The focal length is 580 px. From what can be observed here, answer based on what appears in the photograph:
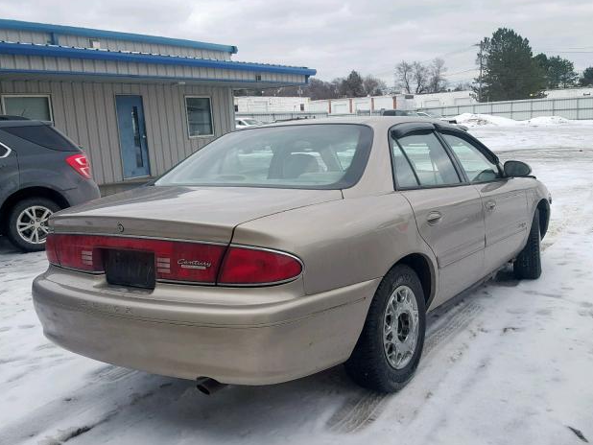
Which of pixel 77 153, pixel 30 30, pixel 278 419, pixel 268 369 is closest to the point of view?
pixel 268 369

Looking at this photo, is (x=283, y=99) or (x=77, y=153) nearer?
(x=77, y=153)

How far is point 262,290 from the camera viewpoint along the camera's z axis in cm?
245

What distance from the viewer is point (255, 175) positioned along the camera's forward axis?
139 inches

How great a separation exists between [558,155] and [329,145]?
16891 millimetres

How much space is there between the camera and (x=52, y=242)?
122 inches

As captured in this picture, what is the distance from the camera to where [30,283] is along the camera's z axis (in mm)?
5593

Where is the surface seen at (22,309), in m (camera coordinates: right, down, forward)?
(-2.28, 0.72, 4.83)

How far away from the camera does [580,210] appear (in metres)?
8.61

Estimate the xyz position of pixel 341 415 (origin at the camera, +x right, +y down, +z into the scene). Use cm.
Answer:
(23, 99, 295)

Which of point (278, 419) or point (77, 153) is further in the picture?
point (77, 153)

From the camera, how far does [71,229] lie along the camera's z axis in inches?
116

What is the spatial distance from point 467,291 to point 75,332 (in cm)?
265

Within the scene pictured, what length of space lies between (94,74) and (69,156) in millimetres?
5218

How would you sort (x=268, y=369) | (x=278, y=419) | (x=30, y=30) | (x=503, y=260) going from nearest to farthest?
1. (x=268, y=369)
2. (x=278, y=419)
3. (x=503, y=260)
4. (x=30, y=30)

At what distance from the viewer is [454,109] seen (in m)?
61.8

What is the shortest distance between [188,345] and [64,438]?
0.91 m

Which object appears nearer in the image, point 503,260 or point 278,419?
point 278,419

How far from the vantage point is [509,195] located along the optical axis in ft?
15.3

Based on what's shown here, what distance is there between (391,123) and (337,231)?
130 cm

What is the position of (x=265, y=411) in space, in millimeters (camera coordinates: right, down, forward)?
(-163, 990, 3022)

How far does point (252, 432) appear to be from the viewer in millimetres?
2825

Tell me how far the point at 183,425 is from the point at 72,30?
49.1 ft
